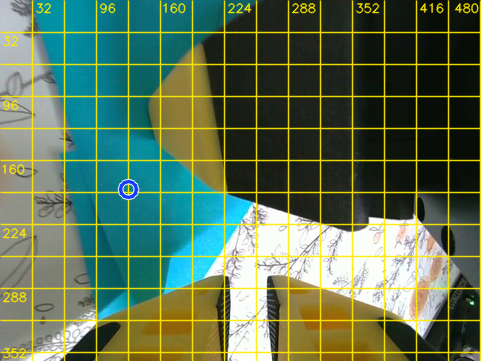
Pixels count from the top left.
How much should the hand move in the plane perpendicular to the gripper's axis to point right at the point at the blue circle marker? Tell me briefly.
4.0 centimeters left and 2.7 centimeters up.
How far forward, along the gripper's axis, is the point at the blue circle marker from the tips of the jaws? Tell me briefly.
Something like 1.7 centimeters.
